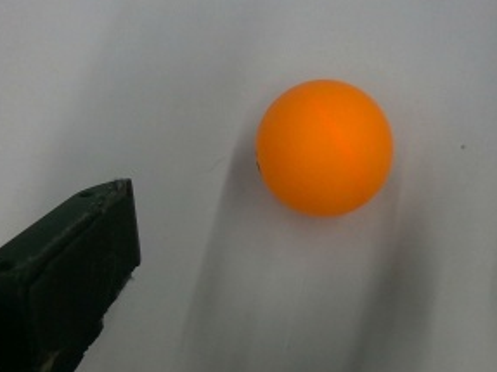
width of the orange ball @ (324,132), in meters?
Probably around 0.037 m.
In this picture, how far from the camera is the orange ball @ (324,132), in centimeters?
That's 9.7 cm.
